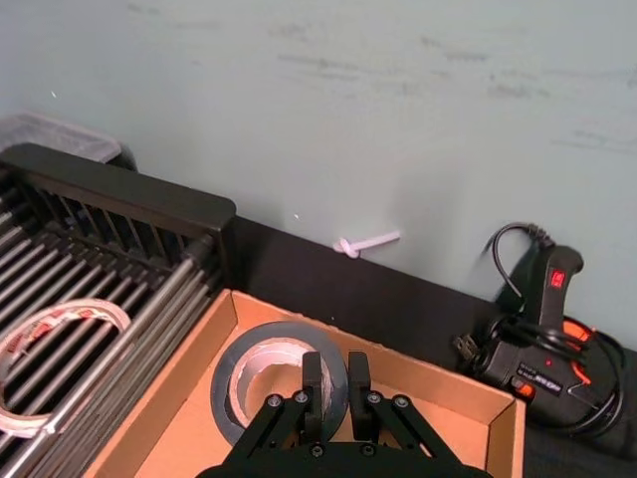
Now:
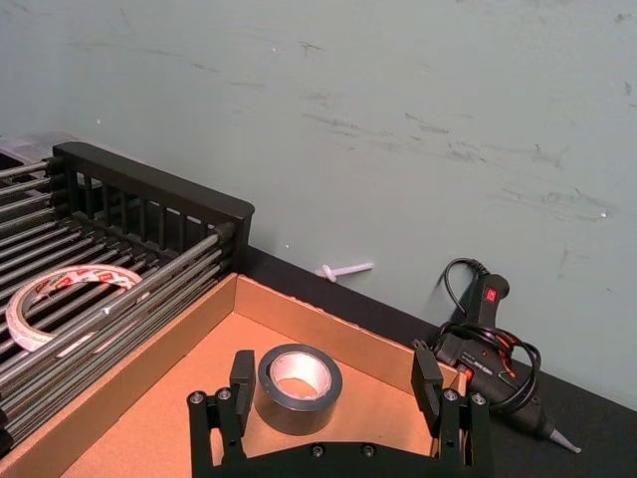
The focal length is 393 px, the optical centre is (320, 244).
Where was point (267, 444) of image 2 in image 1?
out of view
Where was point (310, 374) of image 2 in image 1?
hidden
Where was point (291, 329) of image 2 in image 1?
hidden
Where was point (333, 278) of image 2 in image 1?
[354, 253]
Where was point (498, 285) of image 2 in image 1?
[567, 263]
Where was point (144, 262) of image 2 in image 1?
[131, 278]
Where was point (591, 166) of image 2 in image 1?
out of view
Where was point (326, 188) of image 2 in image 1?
[328, 150]
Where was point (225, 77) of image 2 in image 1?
[169, 18]
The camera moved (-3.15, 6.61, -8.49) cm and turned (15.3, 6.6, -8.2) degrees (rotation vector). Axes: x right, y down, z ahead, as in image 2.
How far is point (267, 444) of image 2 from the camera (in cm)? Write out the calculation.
In image 1: out of view, so can't triangulate
Depth ≈ 24.9 cm
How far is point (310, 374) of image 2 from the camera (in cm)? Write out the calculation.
In image 1: hidden, so can't triangulate
Depth ≈ 29.4 cm
